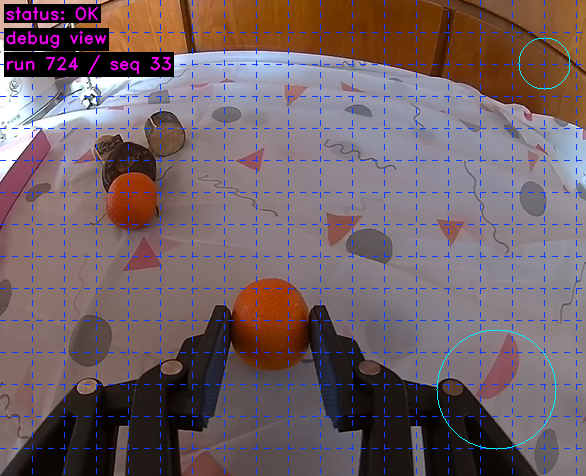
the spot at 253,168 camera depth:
0.222 metres
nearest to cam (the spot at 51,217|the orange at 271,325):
the orange at 271,325
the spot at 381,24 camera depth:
0.306 metres
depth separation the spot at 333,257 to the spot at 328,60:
0.181 metres
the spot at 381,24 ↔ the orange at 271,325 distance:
0.414 metres
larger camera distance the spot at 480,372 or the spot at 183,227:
the spot at 183,227
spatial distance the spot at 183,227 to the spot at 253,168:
0.077 metres
